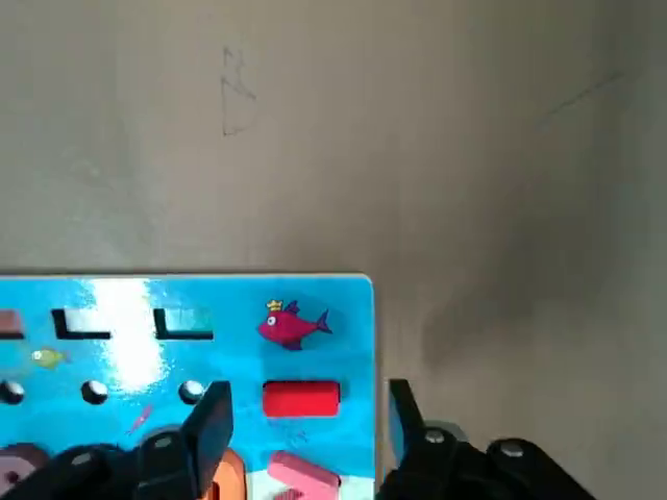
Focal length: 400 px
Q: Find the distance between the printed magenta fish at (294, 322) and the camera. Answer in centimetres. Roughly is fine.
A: About 17 centimeters
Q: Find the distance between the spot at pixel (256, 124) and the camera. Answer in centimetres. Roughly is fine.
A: About 16 centimeters
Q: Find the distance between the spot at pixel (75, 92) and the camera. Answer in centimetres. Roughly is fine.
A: About 16 centimeters
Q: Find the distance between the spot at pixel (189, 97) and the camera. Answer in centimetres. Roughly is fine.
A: About 16 centimeters
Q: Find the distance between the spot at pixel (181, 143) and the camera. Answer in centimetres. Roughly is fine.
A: About 16 centimeters
